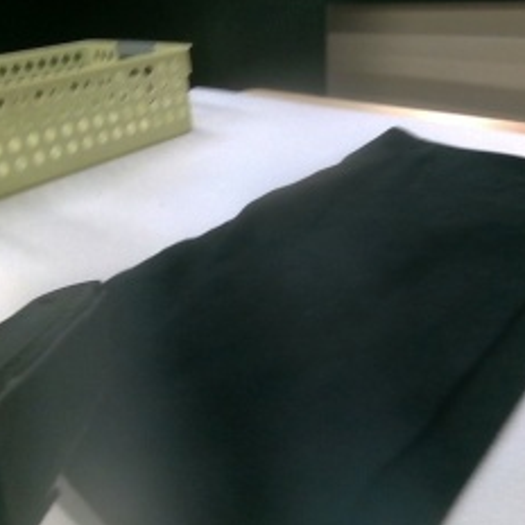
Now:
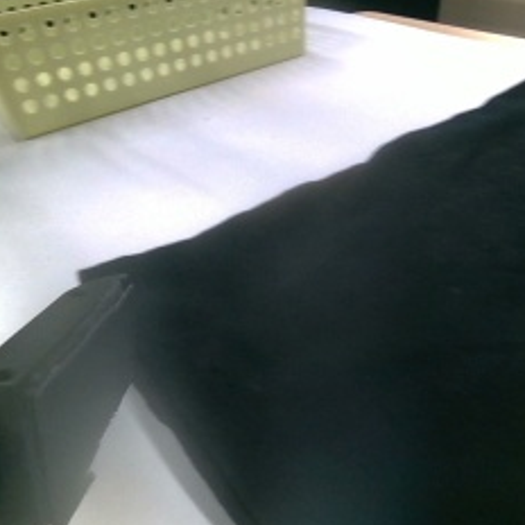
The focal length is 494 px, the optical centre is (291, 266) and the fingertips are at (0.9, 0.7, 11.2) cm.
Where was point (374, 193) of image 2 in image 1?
[242, 242]
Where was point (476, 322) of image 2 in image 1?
[325, 337]
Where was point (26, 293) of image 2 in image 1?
out of view
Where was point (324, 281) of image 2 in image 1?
[197, 319]
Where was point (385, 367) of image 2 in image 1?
[247, 384]
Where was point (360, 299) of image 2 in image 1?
[227, 330]
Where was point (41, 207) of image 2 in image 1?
out of view
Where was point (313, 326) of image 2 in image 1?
[186, 358]
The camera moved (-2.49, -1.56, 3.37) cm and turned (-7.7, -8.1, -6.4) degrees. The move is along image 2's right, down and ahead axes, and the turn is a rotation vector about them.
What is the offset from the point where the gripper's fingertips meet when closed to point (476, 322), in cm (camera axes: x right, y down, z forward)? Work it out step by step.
In image 1: (325, 337)
Lens distortion: small
With the camera's turn undone = (325, 337) rotated by (7.7, 8.1, 6.4) degrees = (391, 278)
Parallax in x = 391 - 476 = -85 px
Pixels from centre = 391 - 291 = 100 px
Depth = (focal length × move right - pixels from centre × move ahead) / parallax = (494 × (-2.49) - 100 × 3.37) / (-85) = (-1230.06 - 337) / (-85) = -1567.06 / (-85) = 18.4 cm
Right of the camera = (x - centre x) × depth / focal length = (476 - 291) × 18.4 / 494 = 6.9 cm
Down from the camera = (y - centre y) × depth / focal length = (322 - 266) × 18.4 / 494 = 2.1 cm
Offset = (right, down, depth) - fingertips = (6.9, 2.1, 18.4) - (0.9, 0.7, 11.2) = (6.0, 1.4, 7.2) cm
Would closing now pinch that exact spot? no
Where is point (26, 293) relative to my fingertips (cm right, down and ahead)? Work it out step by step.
In image 1: out of view, so can't triangulate
Depth by eye ≈ 22.2 cm
Right of the camera = (x - centre x) × depth / focal length = (26 - 291) × 22.2 / 494 = -11.9 cm
Down from the camera = (y - centre y) × depth / focal length = (293 - 266) × 22.2 / 494 = 1.2 cm
Offset = (right, down, depth) - fingertips = (-11.9, 1.2, 22.2) - (0.9, 0.7, 11.2) = (-12.8, 0.5, 11.0) cm
Would closing now pinch that exact spot? no
